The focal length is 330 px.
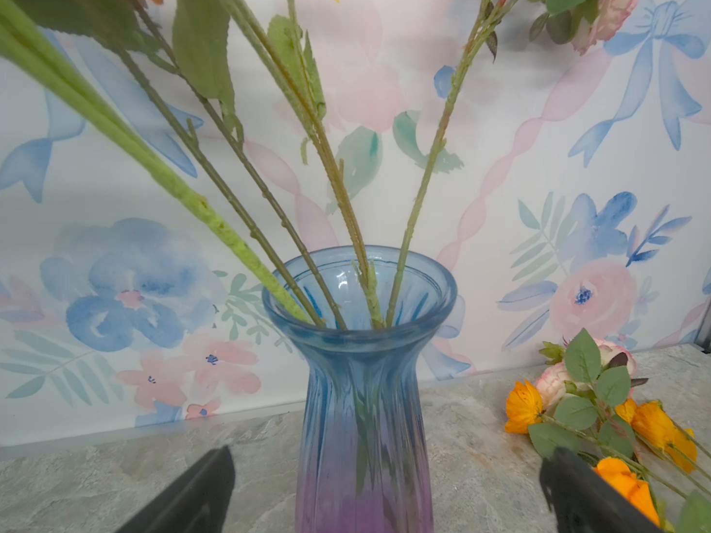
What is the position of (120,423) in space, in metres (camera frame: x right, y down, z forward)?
(-0.268, 0.170, 0.402)

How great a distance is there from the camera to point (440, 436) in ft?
1.126

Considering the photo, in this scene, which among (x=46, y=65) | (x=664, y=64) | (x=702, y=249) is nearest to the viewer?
(x=46, y=65)

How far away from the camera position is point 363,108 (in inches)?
12.77

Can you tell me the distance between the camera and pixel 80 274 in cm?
34.5

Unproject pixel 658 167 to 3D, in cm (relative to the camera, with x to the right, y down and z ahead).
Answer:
(38.4, -11.7, 37.9)

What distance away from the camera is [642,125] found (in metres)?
0.359

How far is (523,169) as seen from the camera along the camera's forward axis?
14.28 inches

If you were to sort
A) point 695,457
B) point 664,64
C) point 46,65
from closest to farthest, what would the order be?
point 46,65
point 695,457
point 664,64

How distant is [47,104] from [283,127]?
7.21 inches

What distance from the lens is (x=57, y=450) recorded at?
0.367 meters

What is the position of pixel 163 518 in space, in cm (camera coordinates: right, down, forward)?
(-3.9, 4.9, 7.0)

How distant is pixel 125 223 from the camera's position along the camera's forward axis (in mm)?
335

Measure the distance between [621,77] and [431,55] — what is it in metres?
0.222

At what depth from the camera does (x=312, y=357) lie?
0.519ft

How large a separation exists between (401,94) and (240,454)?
1.234 feet

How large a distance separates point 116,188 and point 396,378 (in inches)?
12.08

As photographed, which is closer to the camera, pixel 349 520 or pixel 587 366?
pixel 349 520

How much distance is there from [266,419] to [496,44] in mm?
446

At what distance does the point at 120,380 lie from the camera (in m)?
0.385

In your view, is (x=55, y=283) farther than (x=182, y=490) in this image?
Yes

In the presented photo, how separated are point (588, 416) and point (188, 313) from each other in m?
0.432

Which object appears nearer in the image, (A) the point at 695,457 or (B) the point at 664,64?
(A) the point at 695,457
